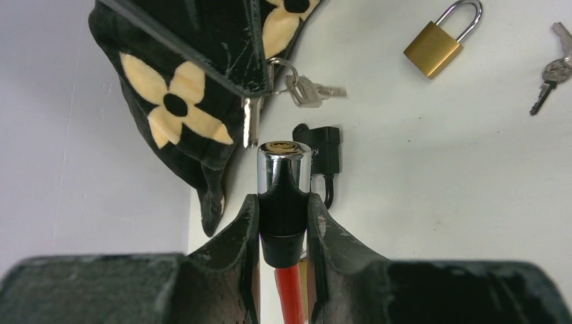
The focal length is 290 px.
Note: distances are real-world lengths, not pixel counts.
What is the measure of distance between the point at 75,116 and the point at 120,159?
4.53 inches

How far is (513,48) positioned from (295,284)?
20.9 centimetres

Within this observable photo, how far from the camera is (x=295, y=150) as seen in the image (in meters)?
0.130

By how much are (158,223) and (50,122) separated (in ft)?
0.929

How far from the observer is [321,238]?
0.090 m

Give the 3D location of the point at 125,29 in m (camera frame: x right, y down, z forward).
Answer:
(-0.202, -0.163, 0.353)

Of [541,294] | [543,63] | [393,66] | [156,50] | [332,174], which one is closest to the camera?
[541,294]

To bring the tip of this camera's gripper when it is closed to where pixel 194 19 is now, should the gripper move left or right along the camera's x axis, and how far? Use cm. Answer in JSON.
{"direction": "left", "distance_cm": 3.4}

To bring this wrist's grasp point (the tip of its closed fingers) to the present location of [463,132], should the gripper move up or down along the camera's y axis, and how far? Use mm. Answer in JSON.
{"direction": "up", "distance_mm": 41}

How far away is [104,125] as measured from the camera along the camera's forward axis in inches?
23.66

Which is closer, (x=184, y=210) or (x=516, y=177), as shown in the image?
(x=516, y=177)

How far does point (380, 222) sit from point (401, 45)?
16.2 centimetres

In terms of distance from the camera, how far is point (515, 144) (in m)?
0.189

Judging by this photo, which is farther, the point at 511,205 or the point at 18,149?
the point at 18,149

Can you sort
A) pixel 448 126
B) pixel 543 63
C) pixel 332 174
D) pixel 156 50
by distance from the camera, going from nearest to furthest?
pixel 543 63, pixel 448 126, pixel 332 174, pixel 156 50

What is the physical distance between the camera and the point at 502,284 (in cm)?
3.3

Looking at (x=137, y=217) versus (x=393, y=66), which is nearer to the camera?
(x=393, y=66)

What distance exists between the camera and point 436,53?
0.227 meters

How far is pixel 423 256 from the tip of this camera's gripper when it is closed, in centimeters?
14.5

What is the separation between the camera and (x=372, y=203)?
272 millimetres

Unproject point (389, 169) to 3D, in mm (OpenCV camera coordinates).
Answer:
(89, 5, 261)

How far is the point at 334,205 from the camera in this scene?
12.18 inches

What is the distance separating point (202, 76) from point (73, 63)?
0.407 meters

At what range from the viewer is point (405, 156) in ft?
0.822

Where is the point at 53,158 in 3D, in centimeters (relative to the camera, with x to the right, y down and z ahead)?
(-44.5, -0.9, 54.2)

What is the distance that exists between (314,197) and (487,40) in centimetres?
18.2

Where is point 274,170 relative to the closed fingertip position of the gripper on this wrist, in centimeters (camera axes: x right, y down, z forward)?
(-0.5, -1.5, -2.4)
